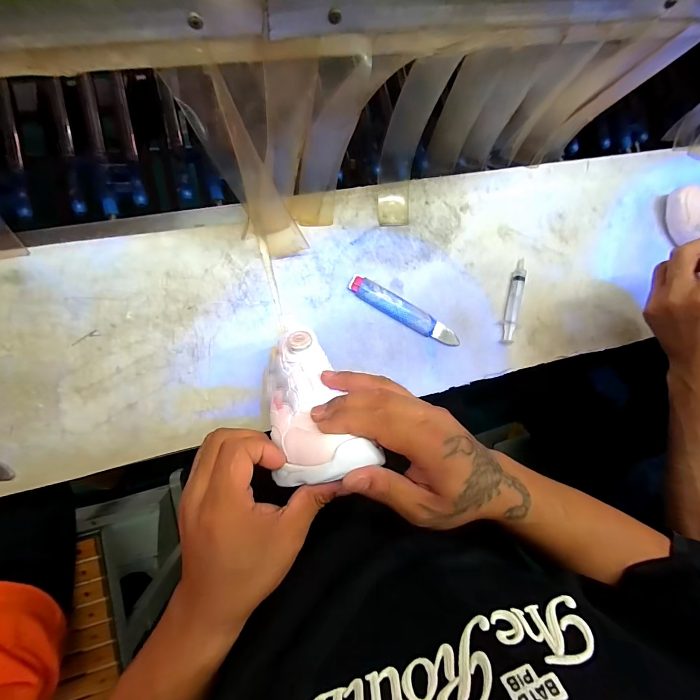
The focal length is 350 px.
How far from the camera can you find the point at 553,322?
50.1cm

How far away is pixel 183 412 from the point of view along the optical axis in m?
0.421

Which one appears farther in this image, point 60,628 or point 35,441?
point 60,628

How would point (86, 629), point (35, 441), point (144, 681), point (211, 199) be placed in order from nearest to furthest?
point (144, 681)
point (35, 441)
point (211, 199)
point (86, 629)

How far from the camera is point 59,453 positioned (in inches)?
15.69

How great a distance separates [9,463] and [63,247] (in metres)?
0.253

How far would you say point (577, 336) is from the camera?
1.686 ft

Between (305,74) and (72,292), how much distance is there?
0.358m

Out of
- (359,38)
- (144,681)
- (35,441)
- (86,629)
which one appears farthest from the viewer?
(86,629)

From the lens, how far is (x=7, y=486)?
15.19 inches

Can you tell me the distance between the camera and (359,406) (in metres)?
0.254

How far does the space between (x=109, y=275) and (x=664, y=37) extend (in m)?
0.646

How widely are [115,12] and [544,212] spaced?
0.531m

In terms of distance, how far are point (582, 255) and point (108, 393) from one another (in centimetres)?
66.8

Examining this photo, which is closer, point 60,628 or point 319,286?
point 319,286

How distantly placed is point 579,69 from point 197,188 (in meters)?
0.485

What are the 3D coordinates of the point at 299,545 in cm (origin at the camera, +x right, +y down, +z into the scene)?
(-3.7, 14.3, 25.7)

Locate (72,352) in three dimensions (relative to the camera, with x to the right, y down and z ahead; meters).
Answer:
(-0.324, 0.003, 0.408)

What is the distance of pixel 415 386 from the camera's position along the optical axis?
1.547ft

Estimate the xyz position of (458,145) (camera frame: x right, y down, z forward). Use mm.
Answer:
(146, -274, 471)

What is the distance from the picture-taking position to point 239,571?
0.228m

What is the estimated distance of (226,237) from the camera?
0.449 m
